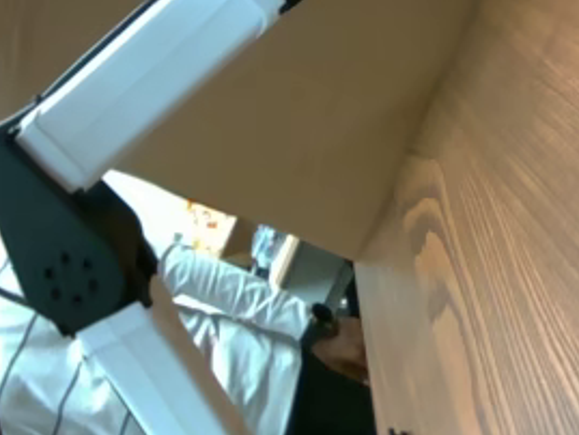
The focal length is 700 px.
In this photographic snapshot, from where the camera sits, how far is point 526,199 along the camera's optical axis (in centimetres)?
59.4

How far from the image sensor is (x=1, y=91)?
100.8 cm

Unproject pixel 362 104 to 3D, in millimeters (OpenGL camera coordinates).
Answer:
(103, 156, -949)

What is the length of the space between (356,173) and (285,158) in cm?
10.4

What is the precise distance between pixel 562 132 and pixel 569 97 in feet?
0.11

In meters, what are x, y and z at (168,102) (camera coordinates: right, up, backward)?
(-0.071, 0.069, -0.421)

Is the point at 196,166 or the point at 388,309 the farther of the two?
the point at 196,166

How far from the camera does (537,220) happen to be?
565 mm

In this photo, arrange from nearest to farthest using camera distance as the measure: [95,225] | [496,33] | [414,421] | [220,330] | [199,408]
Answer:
[95,225] < [199,408] < [414,421] < [496,33] < [220,330]

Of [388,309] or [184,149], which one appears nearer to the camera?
[388,309]

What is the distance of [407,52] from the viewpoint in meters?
0.91

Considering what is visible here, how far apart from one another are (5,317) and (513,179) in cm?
100.0

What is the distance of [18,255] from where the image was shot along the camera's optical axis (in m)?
0.43

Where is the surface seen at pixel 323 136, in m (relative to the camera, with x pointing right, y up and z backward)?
(0.051, 0.114, -0.975)

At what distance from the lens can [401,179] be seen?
0.97m

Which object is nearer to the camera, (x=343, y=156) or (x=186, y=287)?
(x=343, y=156)

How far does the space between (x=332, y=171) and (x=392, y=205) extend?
102 millimetres

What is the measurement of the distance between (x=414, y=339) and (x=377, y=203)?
0.31 m

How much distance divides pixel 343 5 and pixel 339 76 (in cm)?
9.6

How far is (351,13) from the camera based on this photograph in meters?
0.89

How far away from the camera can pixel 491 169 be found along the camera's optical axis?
68.4cm

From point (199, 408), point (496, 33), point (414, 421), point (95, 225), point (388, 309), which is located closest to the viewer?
point (95, 225)

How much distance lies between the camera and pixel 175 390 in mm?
465
